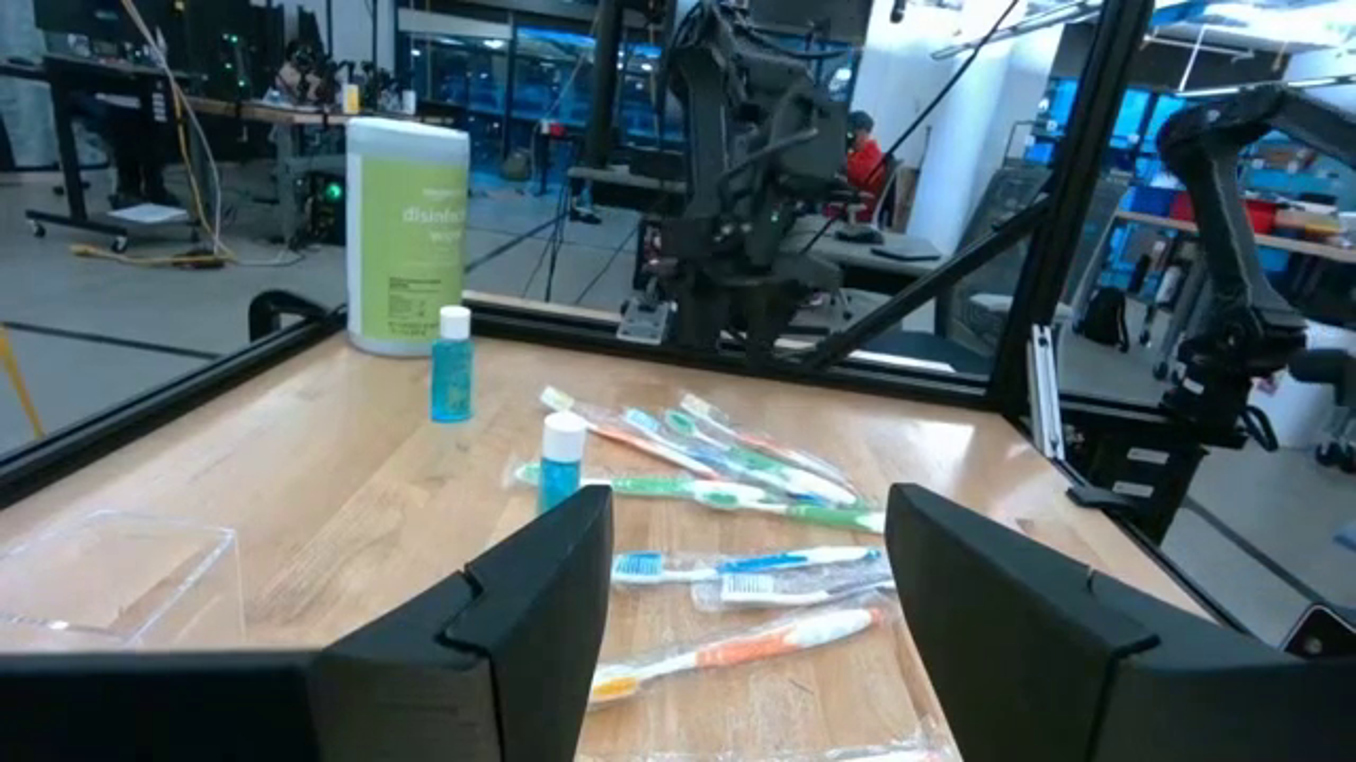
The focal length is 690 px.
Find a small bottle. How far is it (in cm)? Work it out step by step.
Location: (450, 388)
Endpoints: (451, 307), (451, 422)
Size in the image = 422 - 307 = 115 px
Real size ~ 9.2 cm
Distance from the camera = focal length * real size / size in the image = 690 * 9.2 / 115 = 55.2 cm
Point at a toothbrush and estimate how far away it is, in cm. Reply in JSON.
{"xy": [619, 678], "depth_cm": 31.5}
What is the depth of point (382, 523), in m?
0.408
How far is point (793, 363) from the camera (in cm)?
75.5
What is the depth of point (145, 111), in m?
3.685
